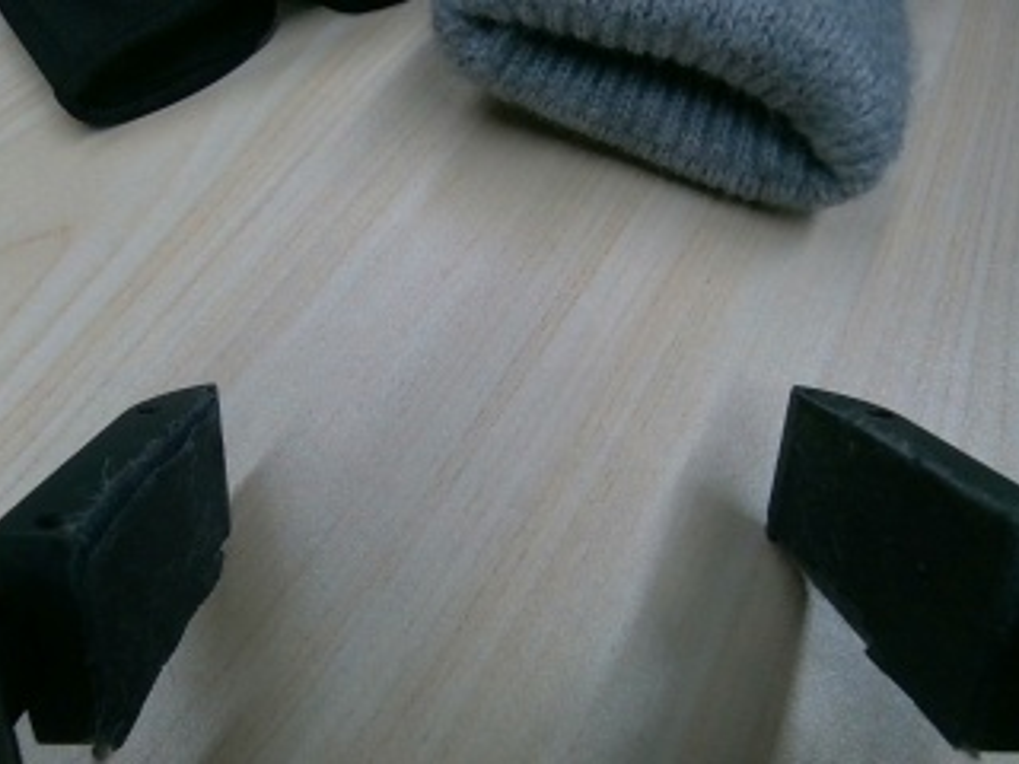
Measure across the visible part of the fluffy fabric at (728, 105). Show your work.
Real span ≈ 6.6 cm
Endpoints: (514, 105), (905, 105)
Span in the image = 905 - 514 = 391 px
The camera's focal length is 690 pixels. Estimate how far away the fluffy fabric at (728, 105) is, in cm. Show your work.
Depth = focal length × real span / span in the image = 690 × 6.6 / 391 = 11.6 cm
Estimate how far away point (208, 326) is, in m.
0.120
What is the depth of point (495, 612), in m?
0.098
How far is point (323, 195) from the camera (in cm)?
13.3
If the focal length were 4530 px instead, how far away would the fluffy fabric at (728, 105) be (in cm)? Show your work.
Depth = focal length × real span / span in the image = 4530 × 6.6 / 391 = 76.5 cm
